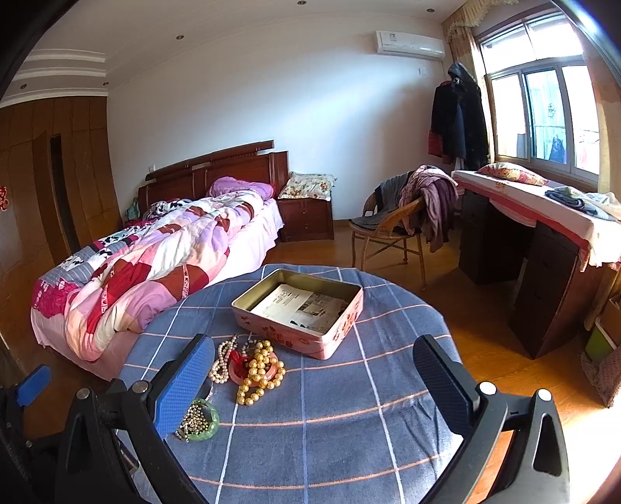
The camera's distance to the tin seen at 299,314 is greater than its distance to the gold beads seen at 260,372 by 138 mm.
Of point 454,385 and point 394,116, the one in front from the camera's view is point 454,385.
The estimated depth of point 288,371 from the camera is 322 mm.
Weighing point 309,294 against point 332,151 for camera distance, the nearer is point 309,294.
